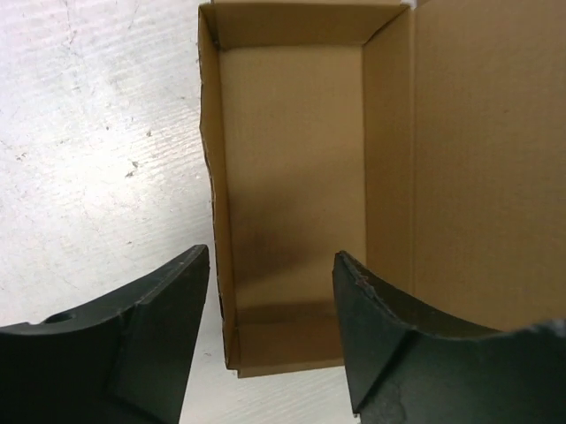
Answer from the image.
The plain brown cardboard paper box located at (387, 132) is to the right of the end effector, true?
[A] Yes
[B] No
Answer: A
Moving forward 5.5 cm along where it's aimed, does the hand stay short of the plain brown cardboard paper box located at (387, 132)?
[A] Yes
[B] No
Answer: A
